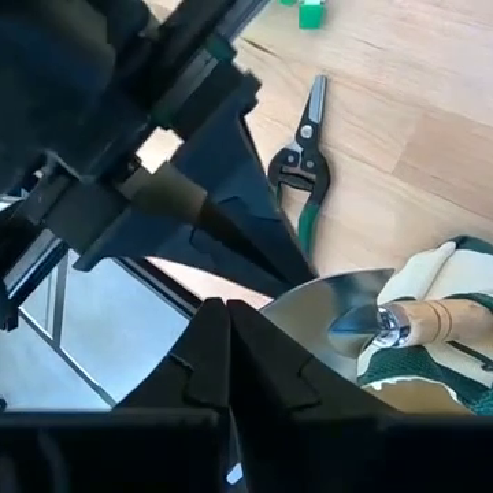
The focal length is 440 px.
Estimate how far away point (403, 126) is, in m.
0.272
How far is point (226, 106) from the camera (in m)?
0.106
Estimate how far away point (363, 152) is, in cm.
29.1
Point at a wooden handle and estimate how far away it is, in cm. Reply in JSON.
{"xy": [443, 319], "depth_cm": 16.2}
